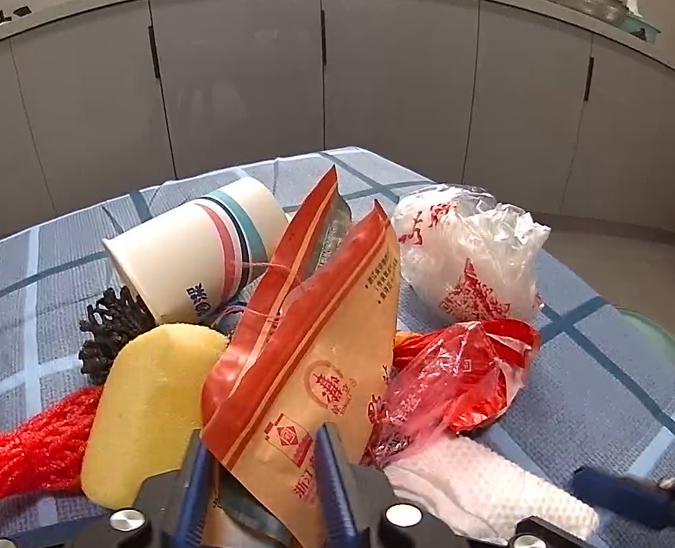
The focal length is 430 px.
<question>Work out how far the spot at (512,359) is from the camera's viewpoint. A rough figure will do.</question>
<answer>The camera is 0.19 metres from the spot at (512,359).</answer>
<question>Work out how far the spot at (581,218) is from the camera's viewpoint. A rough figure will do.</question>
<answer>The camera is 1.39 metres from the spot at (581,218).</answer>
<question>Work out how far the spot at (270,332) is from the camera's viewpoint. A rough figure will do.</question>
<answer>The camera is 0.12 metres from the spot at (270,332).</answer>
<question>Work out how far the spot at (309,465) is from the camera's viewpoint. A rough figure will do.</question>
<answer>The camera is 0.11 metres from the spot at (309,465).</answer>
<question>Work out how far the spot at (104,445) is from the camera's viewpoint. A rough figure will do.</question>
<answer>The camera is 0.11 metres from the spot at (104,445).</answer>
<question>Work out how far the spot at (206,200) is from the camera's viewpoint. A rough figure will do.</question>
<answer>The camera is 0.21 metres from the spot at (206,200).</answer>
